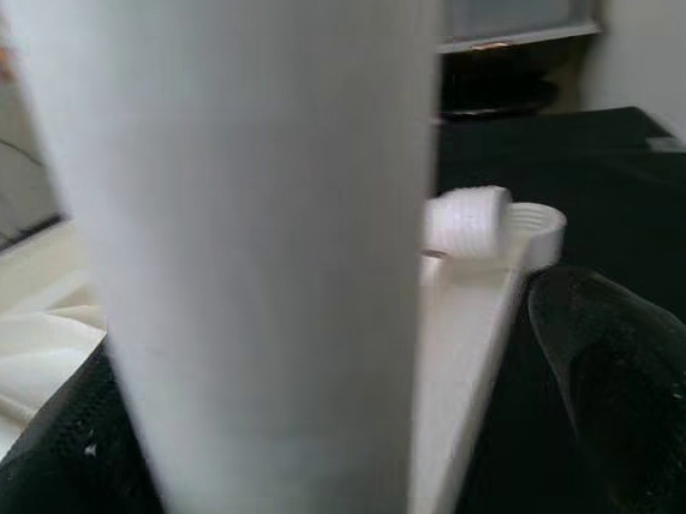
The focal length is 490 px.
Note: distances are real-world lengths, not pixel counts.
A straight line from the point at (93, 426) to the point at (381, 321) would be 1.5 inches long.
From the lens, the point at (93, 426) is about 2.4 inches away.
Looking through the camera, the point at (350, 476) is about 2.5 inches away.
